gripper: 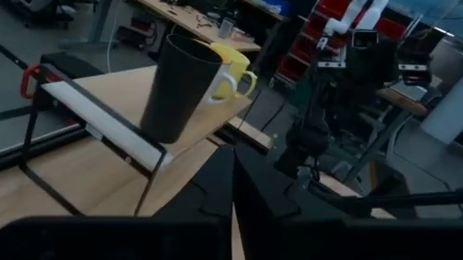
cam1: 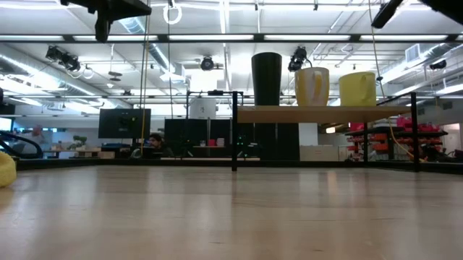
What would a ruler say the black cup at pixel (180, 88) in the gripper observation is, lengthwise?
Approximately 5.5 inches.
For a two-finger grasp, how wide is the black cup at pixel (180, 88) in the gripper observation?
Approximately 2.4 inches.
